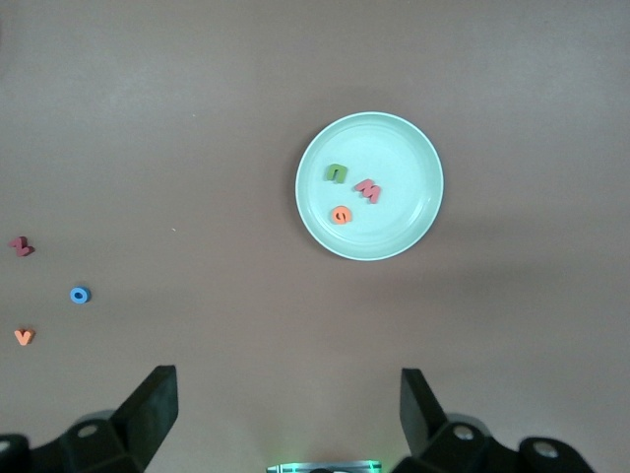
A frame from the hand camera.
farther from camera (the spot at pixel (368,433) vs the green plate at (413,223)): the spot at pixel (368,433)
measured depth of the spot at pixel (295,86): 49.8 centimetres
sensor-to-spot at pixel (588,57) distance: 49.8 centimetres
